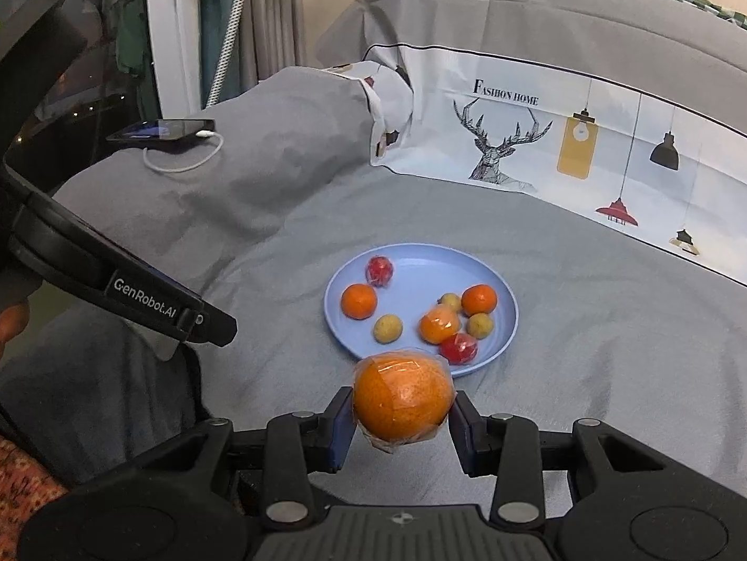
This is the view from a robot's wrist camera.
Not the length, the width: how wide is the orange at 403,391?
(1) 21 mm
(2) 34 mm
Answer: 2
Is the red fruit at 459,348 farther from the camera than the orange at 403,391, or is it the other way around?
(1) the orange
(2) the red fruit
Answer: 2
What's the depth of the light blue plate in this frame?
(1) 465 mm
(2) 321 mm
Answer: 1
